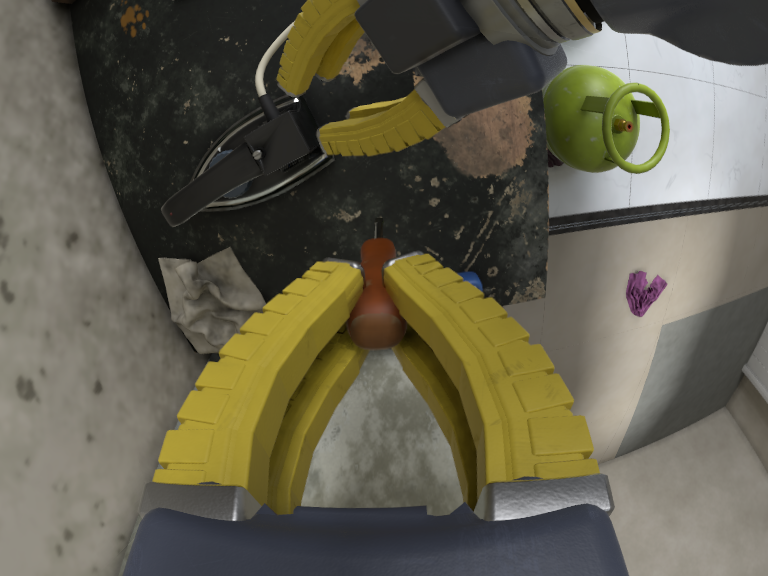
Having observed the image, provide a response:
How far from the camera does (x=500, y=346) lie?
85 mm

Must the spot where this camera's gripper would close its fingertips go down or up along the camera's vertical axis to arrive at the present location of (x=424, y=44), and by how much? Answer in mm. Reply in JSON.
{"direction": "up", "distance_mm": 90}

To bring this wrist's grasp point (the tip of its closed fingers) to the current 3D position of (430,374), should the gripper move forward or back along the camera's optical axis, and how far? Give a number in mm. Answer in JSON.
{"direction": "back", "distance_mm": 26}

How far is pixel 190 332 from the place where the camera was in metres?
0.503

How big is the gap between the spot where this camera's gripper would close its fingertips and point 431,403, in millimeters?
50

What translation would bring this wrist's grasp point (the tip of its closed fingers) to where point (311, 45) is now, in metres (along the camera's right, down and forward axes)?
(-0.038, -0.143, 0.006)

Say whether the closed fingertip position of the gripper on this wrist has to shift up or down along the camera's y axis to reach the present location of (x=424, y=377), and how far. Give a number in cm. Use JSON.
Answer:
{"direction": "down", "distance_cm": 2.5}

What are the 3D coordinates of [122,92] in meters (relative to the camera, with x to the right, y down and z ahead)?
(-0.347, -0.259, 0.300)

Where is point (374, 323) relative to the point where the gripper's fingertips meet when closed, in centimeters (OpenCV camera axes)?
(-0.1, 0.6, -2.1)

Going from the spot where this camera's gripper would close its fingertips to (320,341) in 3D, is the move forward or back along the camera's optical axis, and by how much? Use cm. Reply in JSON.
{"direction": "back", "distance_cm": 3.8}

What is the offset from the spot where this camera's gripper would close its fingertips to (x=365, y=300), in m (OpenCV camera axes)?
(-0.004, -0.003, -0.017)

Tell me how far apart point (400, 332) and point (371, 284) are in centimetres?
2.4

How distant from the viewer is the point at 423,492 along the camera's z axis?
0.305 metres

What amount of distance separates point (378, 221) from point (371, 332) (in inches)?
5.01

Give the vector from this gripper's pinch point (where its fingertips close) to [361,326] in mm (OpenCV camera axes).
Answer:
(-5, 7, -20)

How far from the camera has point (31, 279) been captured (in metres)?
0.229

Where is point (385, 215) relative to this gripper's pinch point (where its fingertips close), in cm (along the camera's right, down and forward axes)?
(0.5, -9.6, 26.0)

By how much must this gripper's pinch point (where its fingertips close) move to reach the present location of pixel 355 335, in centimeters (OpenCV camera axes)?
(-0.8, 1.1, -1.7)

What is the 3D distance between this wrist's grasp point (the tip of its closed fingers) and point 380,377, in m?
0.338
